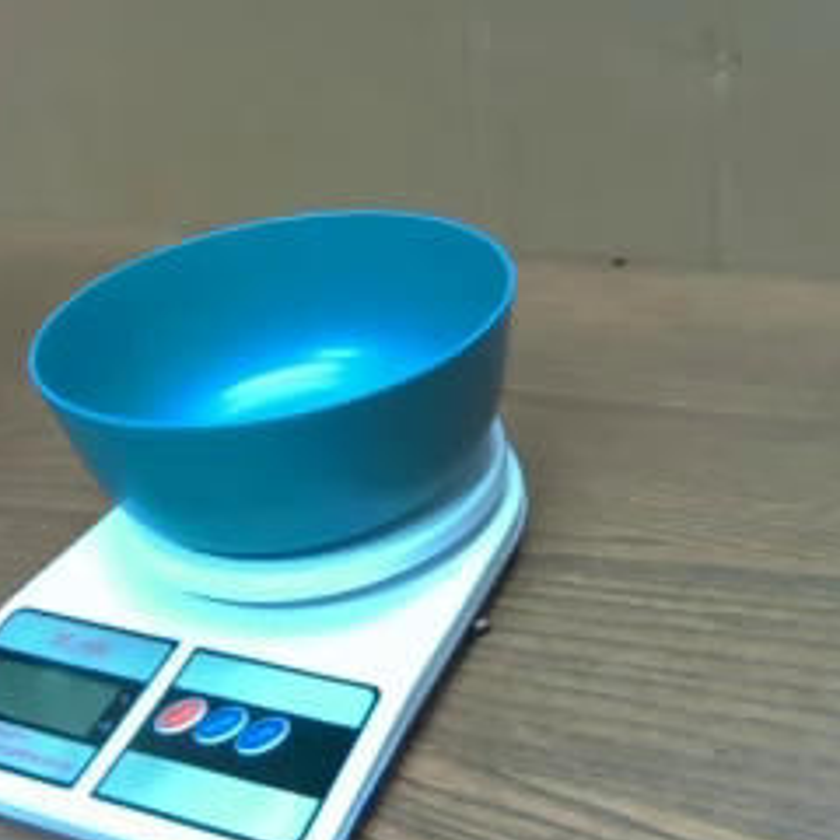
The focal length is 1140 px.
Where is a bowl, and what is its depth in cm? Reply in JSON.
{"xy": [264, 369], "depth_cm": 47.0}
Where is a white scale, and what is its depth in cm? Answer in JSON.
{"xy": [194, 687], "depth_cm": 34.7}
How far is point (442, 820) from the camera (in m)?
0.318
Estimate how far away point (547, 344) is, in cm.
58.5
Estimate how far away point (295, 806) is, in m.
0.307
